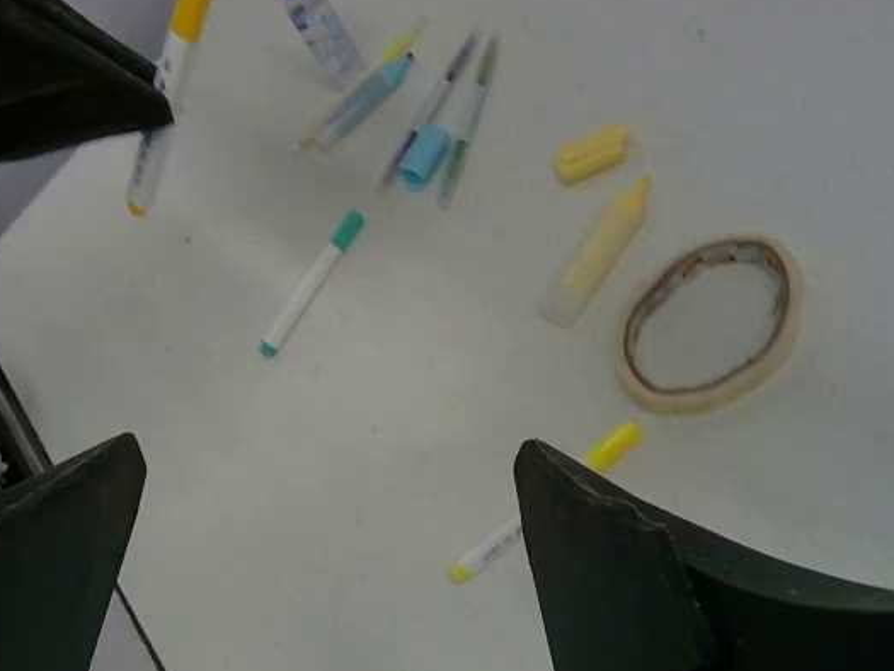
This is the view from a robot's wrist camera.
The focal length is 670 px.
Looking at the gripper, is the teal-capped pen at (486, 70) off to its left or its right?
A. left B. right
B
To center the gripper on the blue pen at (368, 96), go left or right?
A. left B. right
B
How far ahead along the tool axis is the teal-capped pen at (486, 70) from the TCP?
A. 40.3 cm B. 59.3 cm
A
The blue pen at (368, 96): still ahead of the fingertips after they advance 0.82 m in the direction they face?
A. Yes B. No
B
